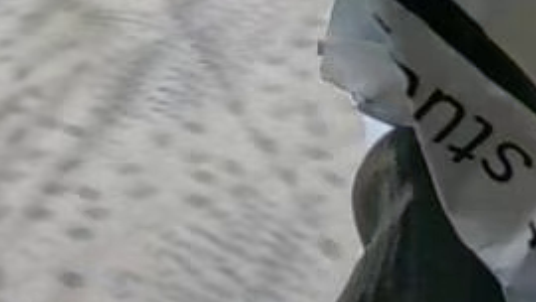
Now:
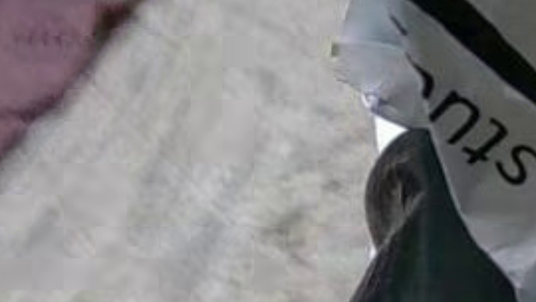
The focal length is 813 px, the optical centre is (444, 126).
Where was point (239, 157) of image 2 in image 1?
out of view
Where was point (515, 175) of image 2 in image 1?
moved
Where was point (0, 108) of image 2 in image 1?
out of view
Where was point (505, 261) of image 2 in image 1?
moved
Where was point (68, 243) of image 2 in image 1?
out of view
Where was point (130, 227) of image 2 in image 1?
out of view
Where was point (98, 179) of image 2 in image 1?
out of view
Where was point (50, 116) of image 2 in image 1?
out of view
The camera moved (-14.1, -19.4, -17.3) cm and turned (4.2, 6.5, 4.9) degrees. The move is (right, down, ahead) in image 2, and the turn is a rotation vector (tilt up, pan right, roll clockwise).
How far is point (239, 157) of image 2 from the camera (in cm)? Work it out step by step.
Match in image 1: out of view, so can't triangulate
Depth: about 72.7 cm
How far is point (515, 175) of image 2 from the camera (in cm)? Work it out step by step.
Match in image 1: it moved, so can't triangulate
Depth: about 6.2 cm
